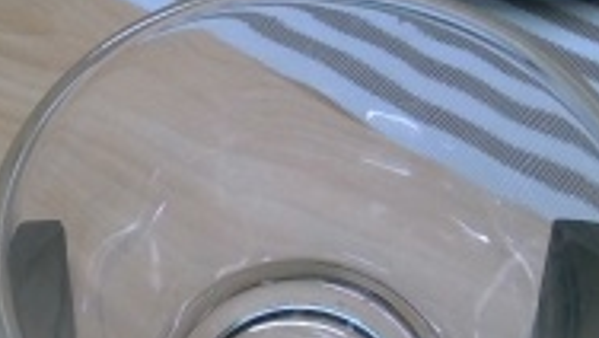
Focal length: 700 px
- What's the range from the camera to the point at 568,39? In cm, please.
= 32.3
- What's the distance between the point at 568,39 and the point at 27,62? In cm, please.
= 24.2
- distance camera the point at 597,65
In cm, please.
= 31.4
- How far into the scene is the point at 27,62, counting from the camera? In cm, please.
= 30.4
- Quick one: depth of the point at 52,17? In cm, please.
= 32.2
